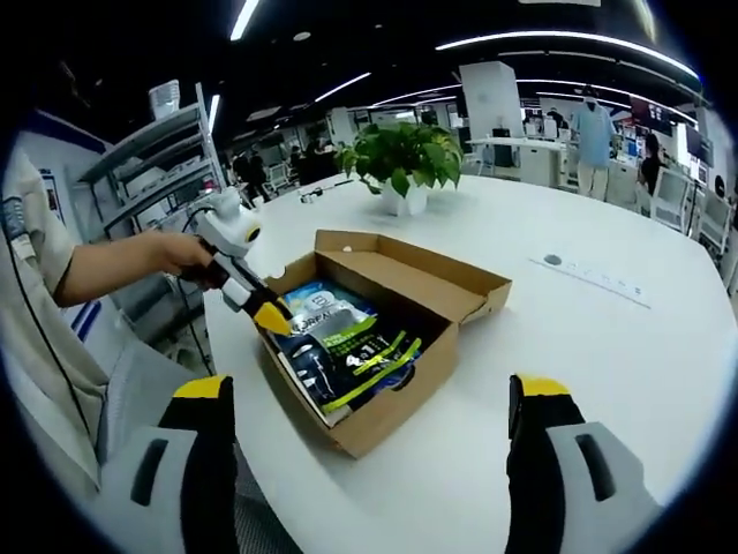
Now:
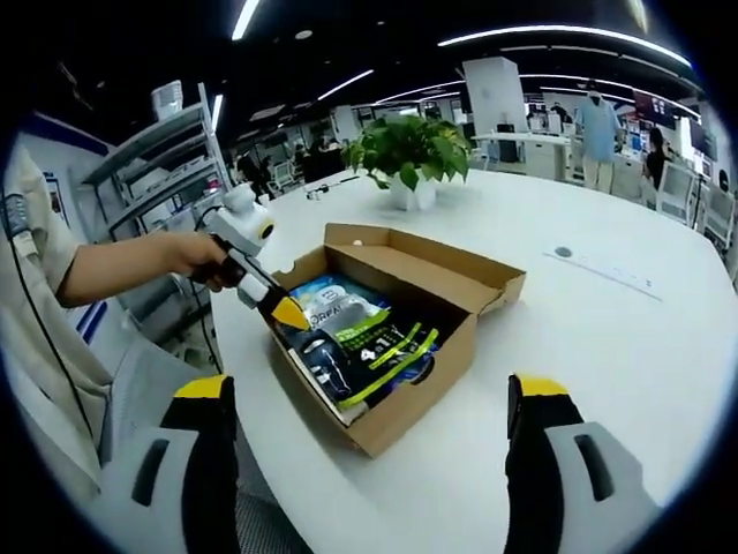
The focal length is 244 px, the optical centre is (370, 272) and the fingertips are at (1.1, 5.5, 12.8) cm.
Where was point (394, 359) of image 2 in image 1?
[378, 366]
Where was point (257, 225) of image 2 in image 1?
[243, 229]
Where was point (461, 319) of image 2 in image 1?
[443, 328]
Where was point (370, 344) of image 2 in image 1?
[356, 350]
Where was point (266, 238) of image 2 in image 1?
[252, 242]
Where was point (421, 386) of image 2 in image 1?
[402, 392]
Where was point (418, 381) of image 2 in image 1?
[398, 387]
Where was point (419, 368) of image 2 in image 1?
[401, 375]
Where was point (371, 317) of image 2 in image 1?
[359, 324]
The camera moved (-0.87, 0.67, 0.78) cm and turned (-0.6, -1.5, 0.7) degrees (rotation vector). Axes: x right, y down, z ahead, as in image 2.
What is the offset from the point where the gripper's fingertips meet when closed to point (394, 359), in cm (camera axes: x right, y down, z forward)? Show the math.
Same point in image 1: (378, 366)
Lens distortion: small
Without the rotation = (378, 366) rotated by (0.6, 1.5, -0.7) degrees = (385, 363)
Parallax in x = 385 - 394 = -9 px, too small to triangulate
Depth by eye ~ 22.0 cm
Right of the camera ~ 2.3 cm
Down from the camera ~ 8.2 cm
Offset = (right, down, depth) - fingertips = (2.3, 8.2, 22.0) - (1.1, 5.5, 12.8) = (1.2, 2.7, 9.2) cm
Would closing now pinch that exact spot? no
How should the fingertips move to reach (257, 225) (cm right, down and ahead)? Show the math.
Same point in image 1: (243, 229)
Lens distortion: too large to triangulate
Depth by eye ~ 27.6 cm
Right of the camera ~ -14.0 cm
Down from the camera ~ -5.9 cm
Offset = (right, down, depth) - fingertips = (-14.0, -5.9, 27.6) - (1.1, 5.5, 12.8) = (-15.1, -11.4, 14.8) cm
Would closing now pinch that exact spot? no
